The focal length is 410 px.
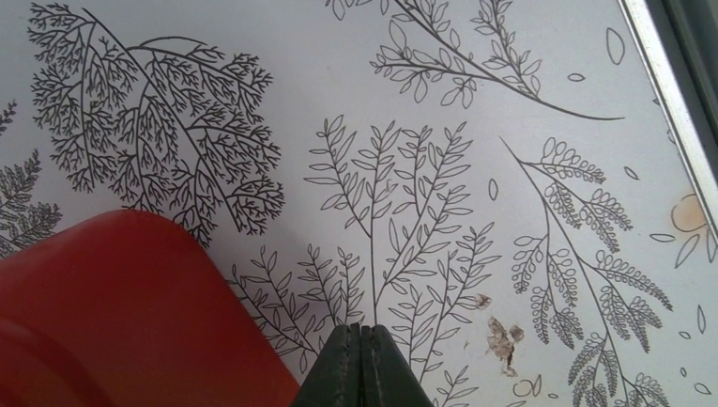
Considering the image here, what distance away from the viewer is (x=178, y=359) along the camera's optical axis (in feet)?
0.279

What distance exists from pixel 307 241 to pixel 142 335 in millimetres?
45

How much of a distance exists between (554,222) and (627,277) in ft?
0.092

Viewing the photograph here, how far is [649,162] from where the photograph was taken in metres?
0.107

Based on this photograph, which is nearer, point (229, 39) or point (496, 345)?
point (229, 39)

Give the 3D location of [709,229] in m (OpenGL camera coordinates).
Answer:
(0.095, -0.007, -0.112)

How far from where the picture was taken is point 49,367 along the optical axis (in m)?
0.062

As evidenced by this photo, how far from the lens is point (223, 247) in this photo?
111 millimetres

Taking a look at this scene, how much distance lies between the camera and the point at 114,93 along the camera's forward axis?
10.0 cm

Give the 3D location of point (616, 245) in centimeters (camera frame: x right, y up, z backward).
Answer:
(7.1, -1.2, -11.2)

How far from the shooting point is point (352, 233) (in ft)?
0.362

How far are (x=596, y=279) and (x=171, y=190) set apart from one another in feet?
0.392

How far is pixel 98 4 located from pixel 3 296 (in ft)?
0.228

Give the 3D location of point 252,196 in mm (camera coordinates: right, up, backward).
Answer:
(-28, 2, -107)

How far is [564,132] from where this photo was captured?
10.4cm

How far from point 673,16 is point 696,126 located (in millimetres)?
28

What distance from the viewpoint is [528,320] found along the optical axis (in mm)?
118

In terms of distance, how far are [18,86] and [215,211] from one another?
0.189 feet

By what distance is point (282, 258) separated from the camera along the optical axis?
0.367 ft
